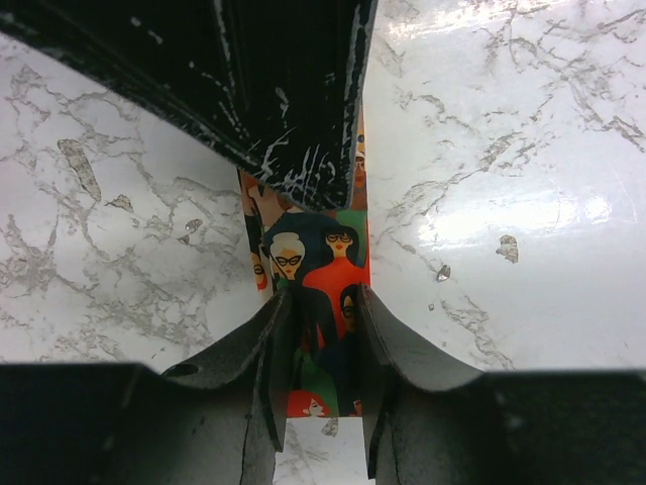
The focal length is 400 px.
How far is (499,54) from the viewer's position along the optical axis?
0.13m

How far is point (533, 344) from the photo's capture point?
153 mm

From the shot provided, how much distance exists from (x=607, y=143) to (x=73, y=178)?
0.20m

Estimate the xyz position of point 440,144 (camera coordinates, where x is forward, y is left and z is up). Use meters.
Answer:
(0.140, -0.039, 0.035)

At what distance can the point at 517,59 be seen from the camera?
0.429 ft

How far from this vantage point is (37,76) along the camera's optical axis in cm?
14.9

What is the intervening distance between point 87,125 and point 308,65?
119 millimetres

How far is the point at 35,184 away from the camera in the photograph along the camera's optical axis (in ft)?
0.52

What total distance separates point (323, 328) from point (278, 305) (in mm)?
22

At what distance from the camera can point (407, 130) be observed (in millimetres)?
140

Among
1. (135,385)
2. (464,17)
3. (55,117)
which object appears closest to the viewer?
(135,385)

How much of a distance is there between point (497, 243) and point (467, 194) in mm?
21

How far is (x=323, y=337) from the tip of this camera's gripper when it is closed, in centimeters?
2.1

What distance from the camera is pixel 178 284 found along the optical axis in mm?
163

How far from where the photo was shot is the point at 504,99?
0.440 ft

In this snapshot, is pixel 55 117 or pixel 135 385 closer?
pixel 135 385

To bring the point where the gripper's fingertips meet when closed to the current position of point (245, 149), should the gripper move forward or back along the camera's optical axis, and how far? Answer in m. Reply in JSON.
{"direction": "back", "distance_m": 0.066}

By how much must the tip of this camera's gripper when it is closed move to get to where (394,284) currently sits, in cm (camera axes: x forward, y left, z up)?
(0.4, -2.7, 0.3)

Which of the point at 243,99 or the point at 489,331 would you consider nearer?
the point at 243,99

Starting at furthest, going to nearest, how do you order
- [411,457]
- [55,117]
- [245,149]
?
[55,117], [245,149], [411,457]

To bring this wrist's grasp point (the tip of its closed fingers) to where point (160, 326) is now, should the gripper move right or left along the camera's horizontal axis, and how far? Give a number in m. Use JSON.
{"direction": "left", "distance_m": 0.070}

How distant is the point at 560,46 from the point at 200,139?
0.399ft

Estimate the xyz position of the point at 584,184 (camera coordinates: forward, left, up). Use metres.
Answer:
(0.138, -0.090, 0.021)

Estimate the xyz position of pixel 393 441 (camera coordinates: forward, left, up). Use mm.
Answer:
(70, -11, -35)

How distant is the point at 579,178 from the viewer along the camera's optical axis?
13.7cm

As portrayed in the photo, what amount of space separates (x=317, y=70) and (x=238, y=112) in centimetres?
1.7

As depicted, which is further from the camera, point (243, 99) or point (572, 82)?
point (572, 82)
